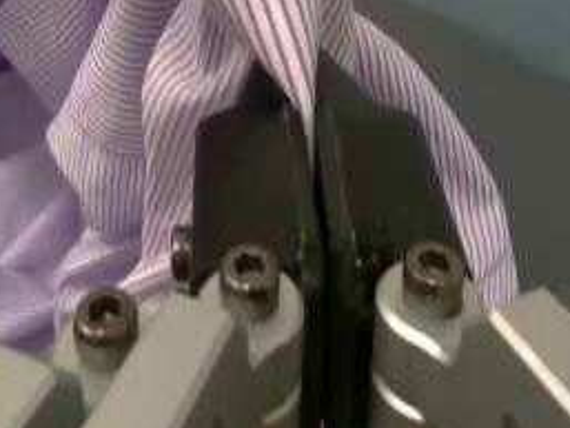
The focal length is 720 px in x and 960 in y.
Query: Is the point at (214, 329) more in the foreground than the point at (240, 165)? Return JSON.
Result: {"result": true}
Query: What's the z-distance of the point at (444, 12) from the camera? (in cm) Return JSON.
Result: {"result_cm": 61.3}
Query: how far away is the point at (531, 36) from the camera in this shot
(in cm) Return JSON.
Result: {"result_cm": 59.1}
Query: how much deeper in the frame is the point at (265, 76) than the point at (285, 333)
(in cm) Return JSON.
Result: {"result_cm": 3.5}
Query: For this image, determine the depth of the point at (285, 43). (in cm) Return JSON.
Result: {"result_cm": 12.3}
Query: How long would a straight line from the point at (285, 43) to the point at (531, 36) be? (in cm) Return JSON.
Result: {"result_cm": 51.6}
